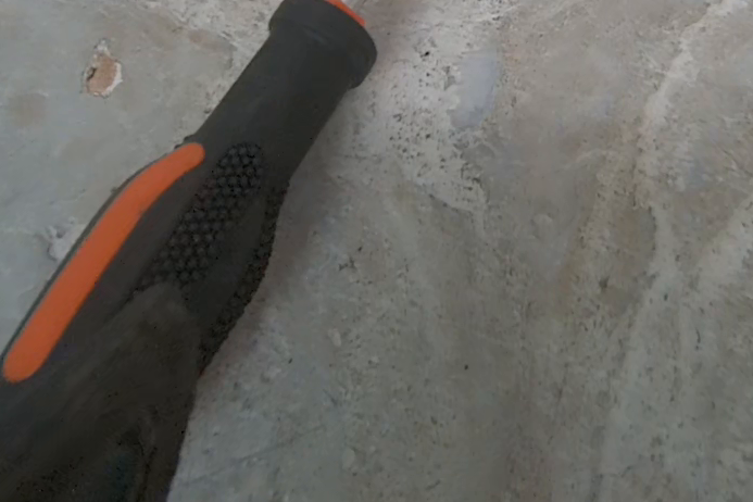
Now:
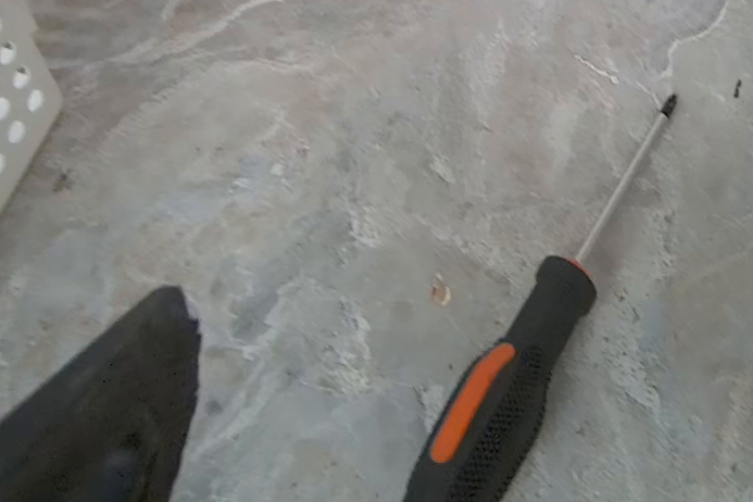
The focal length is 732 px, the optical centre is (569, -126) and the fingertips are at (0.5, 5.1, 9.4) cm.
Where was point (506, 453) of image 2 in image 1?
[174, 330]
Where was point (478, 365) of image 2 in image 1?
[129, 188]
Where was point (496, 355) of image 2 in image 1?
[165, 168]
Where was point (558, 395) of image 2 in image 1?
[310, 214]
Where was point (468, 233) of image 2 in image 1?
out of view
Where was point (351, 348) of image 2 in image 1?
out of view
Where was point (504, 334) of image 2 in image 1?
[198, 129]
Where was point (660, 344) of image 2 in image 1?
[488, 116]
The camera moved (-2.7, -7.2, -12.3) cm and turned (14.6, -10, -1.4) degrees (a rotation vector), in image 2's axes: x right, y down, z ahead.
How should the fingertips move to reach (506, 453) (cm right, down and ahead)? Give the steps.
Match in image 1: (174, 330)
Lens distortion: small
With the camera's turn undone = (174, 330) rotated by (-14.6, 10, 1.4) degrees = (248, 575)
Shift in x = 248 - 506 = -258 px
Pixels from centre = 248 - 569 = -321 px
Depth = (focal length · move right - pixels from centre · move ahead) / shift = (732 · (-2.7) - (-321) · (-12.3)) / (-258) = (-1976.4 - 3948.3) / (-258) = -5924.7 / (-258) = 23.0 cm
Right of the camera ≈ -2.0 cm
Down from the camera ≈ 17.0 cm
From the fingertips = (right, down, depth) - fingertips = (-2.0, 17.0, 23.0) - (0.5, 5.1, 9.4) = (-2.5, 11.9, 13.6) cm
Would the fingertips close on that exact spot? no
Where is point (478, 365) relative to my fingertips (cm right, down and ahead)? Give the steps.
Match in image 1: (129, 188)
Lens distortion: small
With the camera's turn undone = (129, 188) rotated by (-14.6, 10, 1.4) degrees = (228, 387)
Shift in x = 228 - 478 = -250 px
Pixels from centre = 228 - 569 = -341 px
Depth = (focal length · move right - pixels from centre · move ahead) / shift = (732 · (-2.7) - (-341) · (-12.3)) / (-250) = (-1976.4 - 4194.3) / (-250) = -6170.7 / (-250) = 24.7 cm
Right of the camera ≈ -3.1 cm
Down from the camera ≈ 15.5 cm
From the fingertips = (right, down, depth) - fingertips = (-3.1, 15.5, 24.7) - (0.5, 5.1, 9.4) = (-3.6, 10.4, 15.3) cm
Would the fingertips close on that exact spot? no
